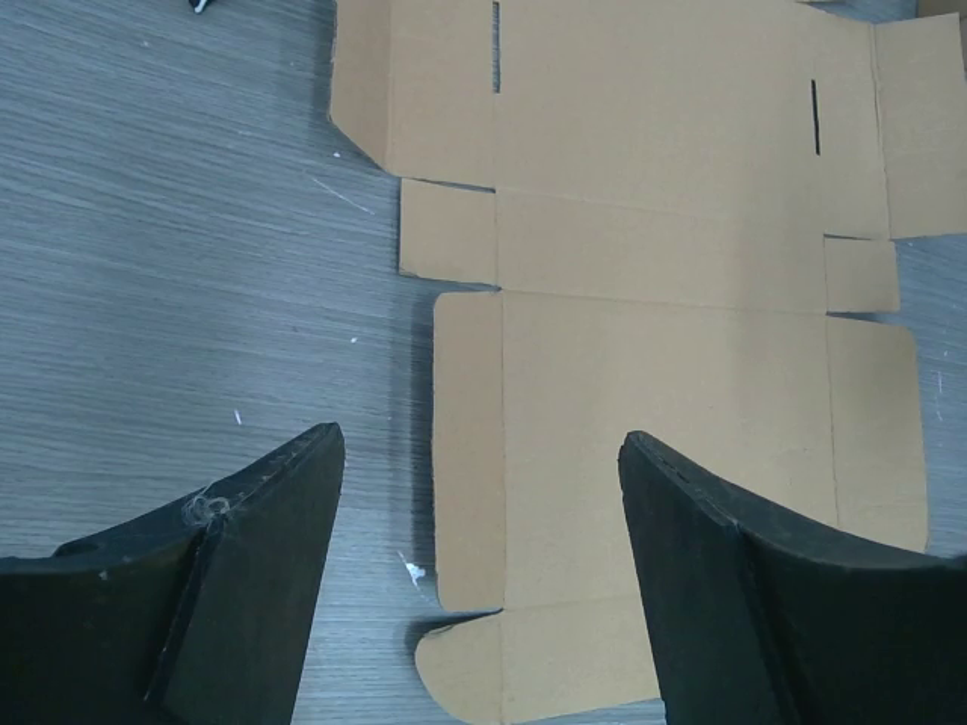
Compute the lateral displacement of the paper box at (697, 174) from the center of the fingertips. Report lengths in cm.
Right 14.5 cm.
How far does the TCP still need to travel forward to reach the level of the paper box at (697, 174)? Report lengths in cm.
27.1 cm.
